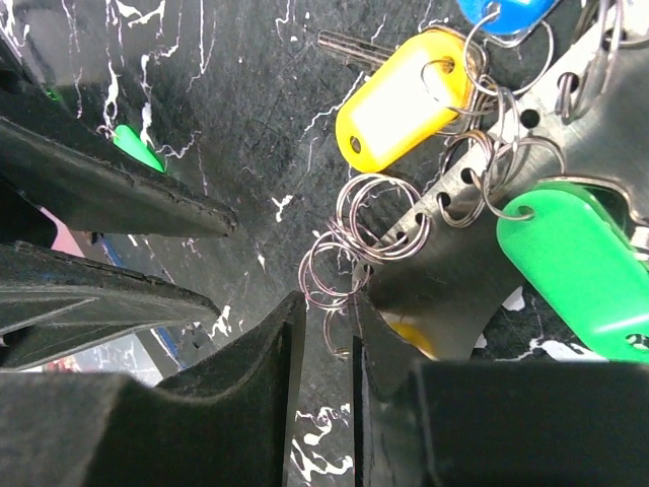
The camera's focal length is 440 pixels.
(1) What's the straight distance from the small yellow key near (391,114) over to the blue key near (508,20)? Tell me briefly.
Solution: It comes to 1.4 inches.
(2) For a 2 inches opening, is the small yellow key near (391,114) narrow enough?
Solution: Yes
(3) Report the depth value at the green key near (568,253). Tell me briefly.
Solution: About 3.7 inches from the camera.
